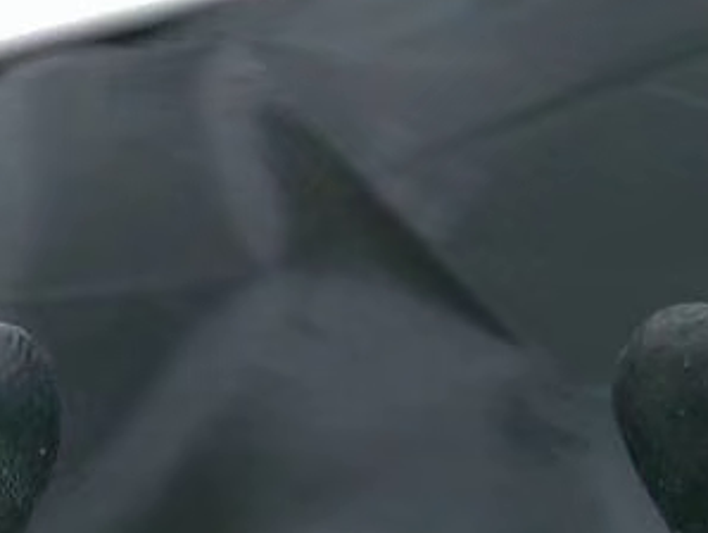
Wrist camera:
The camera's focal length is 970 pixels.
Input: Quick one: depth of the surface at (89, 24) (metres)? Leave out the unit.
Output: 0.568
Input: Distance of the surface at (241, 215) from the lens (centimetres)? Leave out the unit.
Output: 38.3
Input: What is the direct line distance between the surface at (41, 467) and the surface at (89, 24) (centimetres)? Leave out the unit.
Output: 51.6
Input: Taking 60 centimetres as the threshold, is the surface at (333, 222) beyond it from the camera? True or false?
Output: false
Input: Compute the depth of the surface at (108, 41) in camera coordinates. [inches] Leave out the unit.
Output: 22.2
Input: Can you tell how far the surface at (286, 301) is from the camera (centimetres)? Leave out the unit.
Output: 33.0
